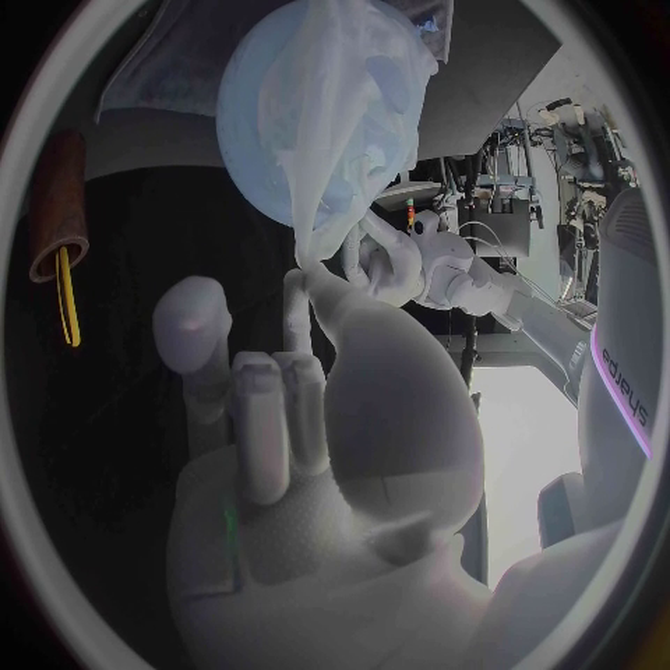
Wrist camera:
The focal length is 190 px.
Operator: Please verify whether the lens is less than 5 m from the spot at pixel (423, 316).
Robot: yep
